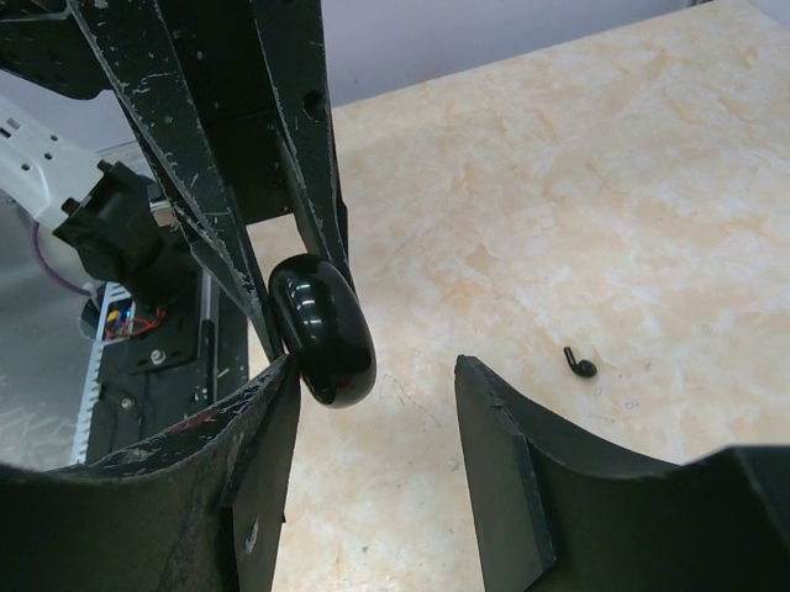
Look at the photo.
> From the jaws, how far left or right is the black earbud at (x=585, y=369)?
0.159 m right, roughly.
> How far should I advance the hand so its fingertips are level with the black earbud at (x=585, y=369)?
0.127 m in the pointing direction.
